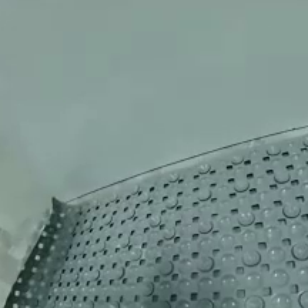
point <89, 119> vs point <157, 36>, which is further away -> point <89, 119>
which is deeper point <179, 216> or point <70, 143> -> point <70, 143>
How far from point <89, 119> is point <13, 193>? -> ~35.9 cm
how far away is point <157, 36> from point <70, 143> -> ~23.3 cm
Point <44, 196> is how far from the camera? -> ~52.5 cm
